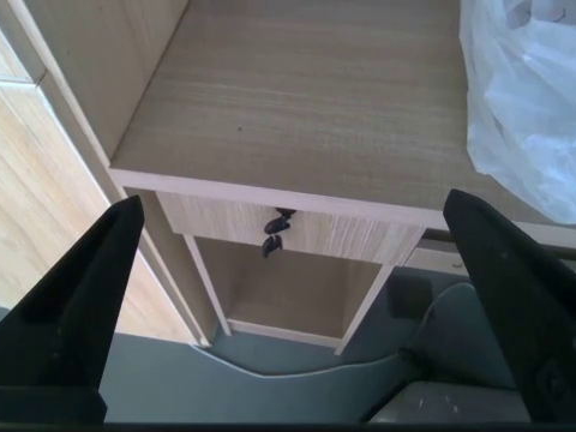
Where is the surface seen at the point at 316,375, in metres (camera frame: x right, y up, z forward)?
(0.065, -0.376, 0.928)

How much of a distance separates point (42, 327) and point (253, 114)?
1.165 feet

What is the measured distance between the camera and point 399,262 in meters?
0.48

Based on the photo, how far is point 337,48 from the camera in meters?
0.47

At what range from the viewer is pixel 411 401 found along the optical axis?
0.91 m

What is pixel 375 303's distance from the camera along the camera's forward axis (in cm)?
102.3

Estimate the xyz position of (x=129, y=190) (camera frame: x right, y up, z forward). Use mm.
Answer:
(-169, 27, 404)

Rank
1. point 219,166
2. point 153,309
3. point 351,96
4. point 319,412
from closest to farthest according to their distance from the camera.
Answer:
1. point 219,166
2. point 351,96
3. point 153,309
4. point 319,412

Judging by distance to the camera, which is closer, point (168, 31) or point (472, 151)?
point (472, 151)

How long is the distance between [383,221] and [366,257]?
0.12 meters

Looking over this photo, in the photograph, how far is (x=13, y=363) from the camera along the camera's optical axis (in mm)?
68

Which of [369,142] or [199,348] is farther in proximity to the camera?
[199,348]

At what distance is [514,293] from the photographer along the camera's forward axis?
0.323 feet

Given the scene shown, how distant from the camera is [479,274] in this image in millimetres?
114

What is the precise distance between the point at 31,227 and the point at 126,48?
256 mm

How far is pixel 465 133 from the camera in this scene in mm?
406

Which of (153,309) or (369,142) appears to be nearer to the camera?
(369,142)

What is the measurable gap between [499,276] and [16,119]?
1.149ft

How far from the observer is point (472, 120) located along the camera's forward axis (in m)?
0.39

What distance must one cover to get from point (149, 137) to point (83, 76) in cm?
8.8

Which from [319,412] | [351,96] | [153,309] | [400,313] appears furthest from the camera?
[400,313]

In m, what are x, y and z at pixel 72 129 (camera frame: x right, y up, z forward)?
(-0.180, 0.073, 0.315)

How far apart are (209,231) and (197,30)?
246mm
